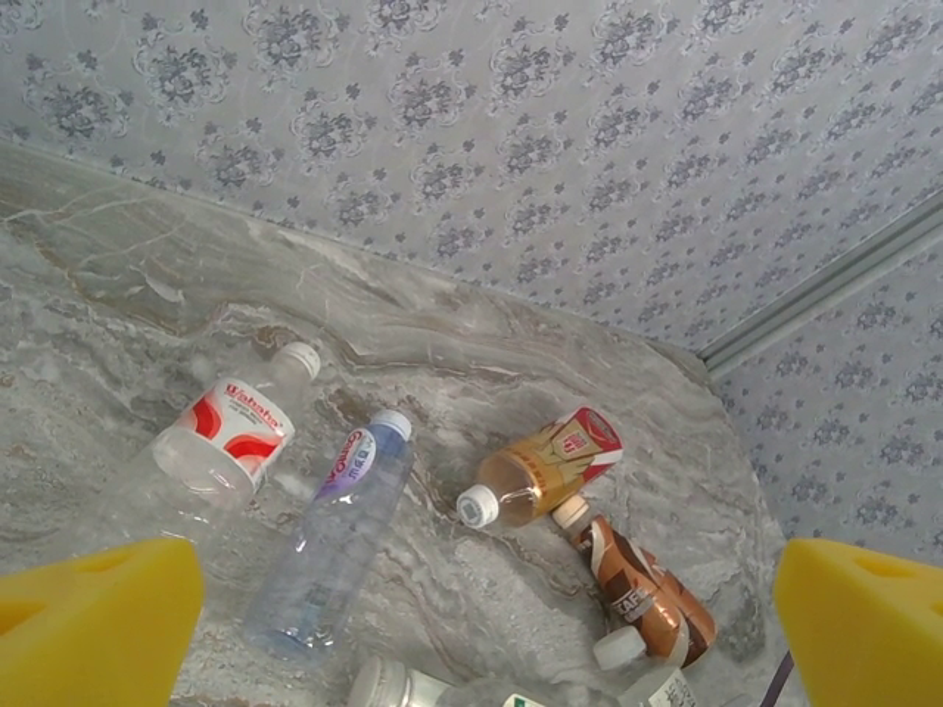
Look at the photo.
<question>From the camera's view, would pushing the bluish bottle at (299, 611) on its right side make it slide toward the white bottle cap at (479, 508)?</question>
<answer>No</answer>
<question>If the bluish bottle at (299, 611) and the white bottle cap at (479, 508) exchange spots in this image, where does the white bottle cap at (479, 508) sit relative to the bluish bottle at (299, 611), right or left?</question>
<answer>Left</answer>
